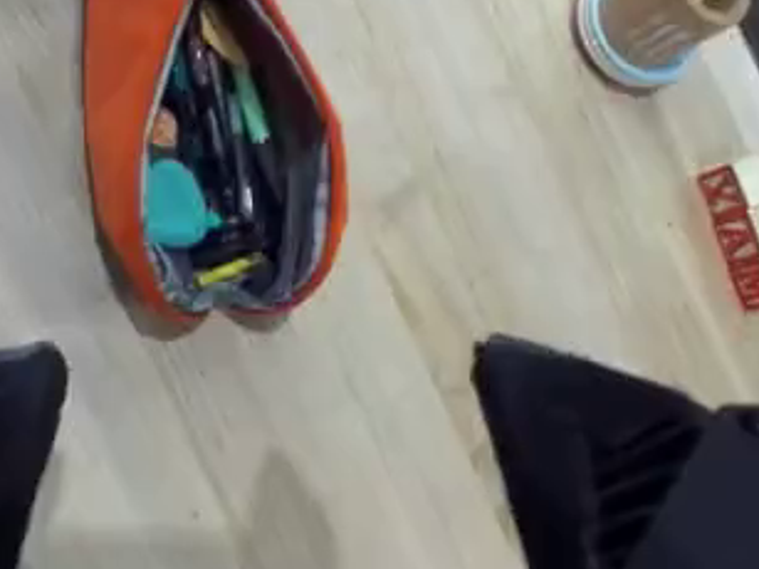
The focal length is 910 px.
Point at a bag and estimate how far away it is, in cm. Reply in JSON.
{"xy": [216, 154], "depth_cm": 43.9}
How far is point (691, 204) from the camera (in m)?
0.566
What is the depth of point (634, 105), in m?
0.565
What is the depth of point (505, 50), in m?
0.543
